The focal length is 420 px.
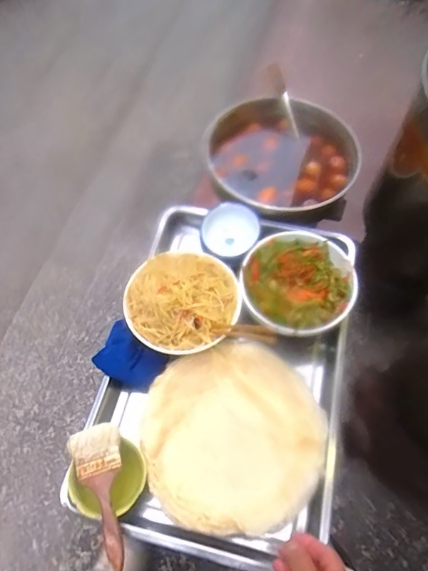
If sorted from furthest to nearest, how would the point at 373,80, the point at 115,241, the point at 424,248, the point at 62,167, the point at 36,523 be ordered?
the point at 62,167
the point at 373,80
the point at 115,241
the point at 36,523
the point at 424,248

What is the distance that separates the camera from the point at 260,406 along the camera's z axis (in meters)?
0.694

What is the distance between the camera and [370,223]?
3.120 ft

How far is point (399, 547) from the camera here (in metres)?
0.936

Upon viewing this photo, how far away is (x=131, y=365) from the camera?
716 millimetres

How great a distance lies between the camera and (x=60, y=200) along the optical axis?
1810 mm

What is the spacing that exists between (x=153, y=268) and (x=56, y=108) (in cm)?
182.1

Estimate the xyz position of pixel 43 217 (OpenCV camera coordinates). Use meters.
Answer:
(-0.717, -0.287, 1.772)

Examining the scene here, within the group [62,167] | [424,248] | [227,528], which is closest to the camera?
[227,528]

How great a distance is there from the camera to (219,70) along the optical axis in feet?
6.630

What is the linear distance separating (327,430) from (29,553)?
887 millimetres

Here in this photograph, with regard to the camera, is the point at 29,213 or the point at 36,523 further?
the point at 29,213

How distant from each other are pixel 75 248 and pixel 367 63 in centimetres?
143.0

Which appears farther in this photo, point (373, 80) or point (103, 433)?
point (373, 80)

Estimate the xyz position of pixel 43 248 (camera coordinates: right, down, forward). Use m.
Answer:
(-0.675, -0.148, 1.663)

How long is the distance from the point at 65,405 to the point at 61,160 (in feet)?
4.007

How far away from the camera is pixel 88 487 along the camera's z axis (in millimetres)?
600

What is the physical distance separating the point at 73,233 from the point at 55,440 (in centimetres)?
80.5

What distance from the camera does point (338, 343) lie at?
0.754 meters

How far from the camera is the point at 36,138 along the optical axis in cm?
212.5

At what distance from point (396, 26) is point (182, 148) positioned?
1.199 metres

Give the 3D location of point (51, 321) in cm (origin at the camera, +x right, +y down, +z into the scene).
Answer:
(-57.8, 12.8, 149.1)

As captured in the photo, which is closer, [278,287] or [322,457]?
[322,457]
